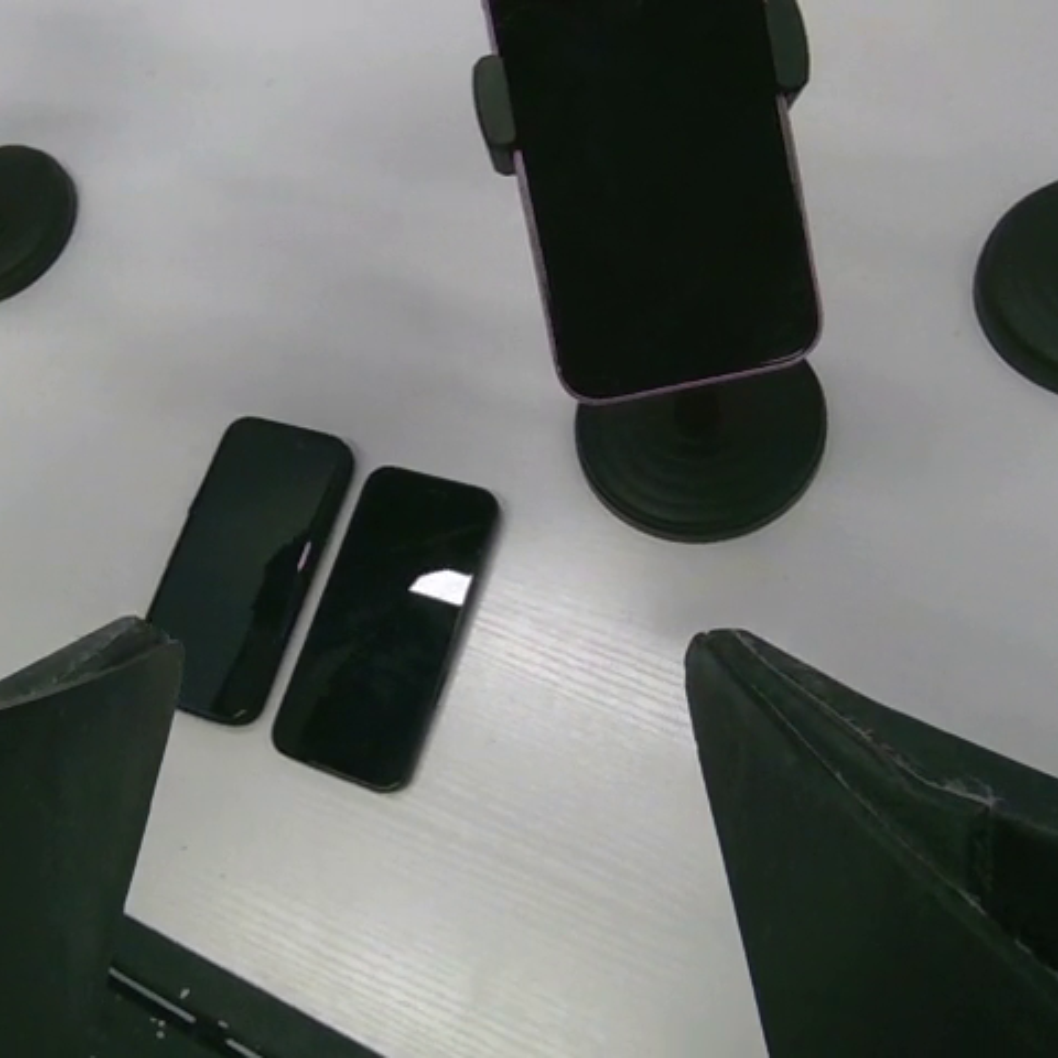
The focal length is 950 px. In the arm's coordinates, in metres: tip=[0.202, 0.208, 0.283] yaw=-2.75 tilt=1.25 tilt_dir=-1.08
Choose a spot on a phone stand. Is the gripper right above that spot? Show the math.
Phone stand: at (702, 457)
Where the gripper would land: (622, 792)
Error right in the picture ≈ 0.046 m
Error up in the picture ≈ 0.143 m
Picture right, in the arm's axes = (cos(yaw), sin(yaw)) = (cos(-2.75), sin(-2.75)) = (-0.924, -0.382)
Picture up, in the arm's axes = (-sin(yaw), cos(yaw)) = (0.382, -0.924)
Move = error right × picture right + error up × picture up = 0.046 × (-0.924, -0.382) + 0.143 × (0.382, -0.924) = (0.012, -0.150) m
Goal = tip + move = (0.202, 0.208) + (0.012, -0.150) = (0.214, 0.058) m
Distance to move = √(0.012² + (-0.150)²) = 0.150 m
Lined up (within 0.02 m)? 0.150 ≥ 0.02, so no
